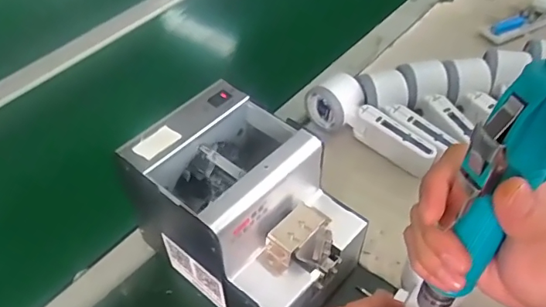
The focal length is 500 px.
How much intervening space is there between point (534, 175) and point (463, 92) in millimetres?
389

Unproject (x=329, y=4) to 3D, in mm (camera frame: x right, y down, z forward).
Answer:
(158, -417, 1408)

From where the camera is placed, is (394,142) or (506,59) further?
(506,59)

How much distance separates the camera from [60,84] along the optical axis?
0.727 metres

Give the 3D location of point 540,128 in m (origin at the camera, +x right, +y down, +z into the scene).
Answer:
(0.123, -0.011, 0.228)

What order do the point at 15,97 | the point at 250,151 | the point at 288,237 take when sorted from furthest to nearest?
1. the point at 15,97
2. the point at 250,151
3. the point at 288,237

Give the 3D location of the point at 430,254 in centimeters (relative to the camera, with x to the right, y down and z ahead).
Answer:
(9.4, 6.0, 29.2)

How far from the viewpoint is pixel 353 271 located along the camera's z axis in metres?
0.487

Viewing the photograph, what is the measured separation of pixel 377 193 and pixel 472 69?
0.208m

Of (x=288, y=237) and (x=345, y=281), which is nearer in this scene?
(x=288, y=237)

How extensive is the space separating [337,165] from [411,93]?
12.9cm

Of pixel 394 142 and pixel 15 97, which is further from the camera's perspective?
pixel 15 97

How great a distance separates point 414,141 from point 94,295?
36.9 cm

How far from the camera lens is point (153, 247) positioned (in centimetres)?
50.0

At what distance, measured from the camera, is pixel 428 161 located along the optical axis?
53.9 centimetres

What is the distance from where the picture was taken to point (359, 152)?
59.4 centimetres

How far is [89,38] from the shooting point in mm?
824

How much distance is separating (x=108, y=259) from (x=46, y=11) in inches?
34.16

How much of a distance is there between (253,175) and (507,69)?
399mm

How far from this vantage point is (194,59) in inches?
57.42

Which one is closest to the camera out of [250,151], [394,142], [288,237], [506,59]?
[288,237]

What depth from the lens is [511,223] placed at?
24.4 cm

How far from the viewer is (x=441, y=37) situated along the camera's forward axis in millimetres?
741
